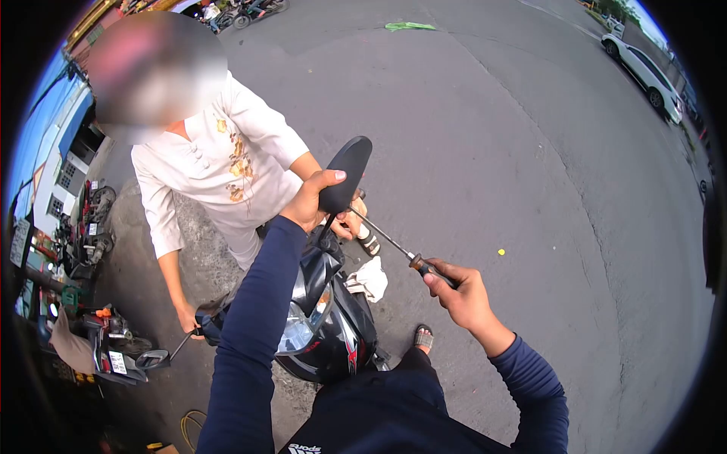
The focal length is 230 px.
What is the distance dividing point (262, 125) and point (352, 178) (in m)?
0.350

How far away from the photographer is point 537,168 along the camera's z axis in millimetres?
1541

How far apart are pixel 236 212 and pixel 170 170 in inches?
10.66

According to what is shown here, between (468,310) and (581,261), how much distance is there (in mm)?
1864

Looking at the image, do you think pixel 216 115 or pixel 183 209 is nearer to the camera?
pixel 216 115

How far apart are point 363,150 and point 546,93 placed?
2950mm

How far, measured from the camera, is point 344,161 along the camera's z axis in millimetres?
322

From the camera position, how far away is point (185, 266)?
1525 millimetres

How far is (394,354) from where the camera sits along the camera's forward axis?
4.177 ft

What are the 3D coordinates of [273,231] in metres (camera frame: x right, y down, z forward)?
(-0.136, -0.004, 0.329)

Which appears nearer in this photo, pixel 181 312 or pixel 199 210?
pixel 181 312

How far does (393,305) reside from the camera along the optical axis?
137.9cm

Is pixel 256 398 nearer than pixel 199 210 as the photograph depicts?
Yes

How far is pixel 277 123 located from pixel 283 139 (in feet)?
0.159

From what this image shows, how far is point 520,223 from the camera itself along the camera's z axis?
1.439 m

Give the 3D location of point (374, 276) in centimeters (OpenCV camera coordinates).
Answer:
(3.5, 16.6, 90.9)

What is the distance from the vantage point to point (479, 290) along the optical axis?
0.308 metres

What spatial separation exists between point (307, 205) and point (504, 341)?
0.361 m

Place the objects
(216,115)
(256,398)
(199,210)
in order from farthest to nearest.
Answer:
(199,210), (216,115), (256,398)

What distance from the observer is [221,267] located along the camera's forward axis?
148.4 cm

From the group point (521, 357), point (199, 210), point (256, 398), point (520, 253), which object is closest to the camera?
point (256, 398)

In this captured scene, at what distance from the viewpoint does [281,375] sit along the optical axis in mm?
1210

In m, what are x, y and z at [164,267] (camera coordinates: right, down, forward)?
(-0.572, 0.097, 0.478)
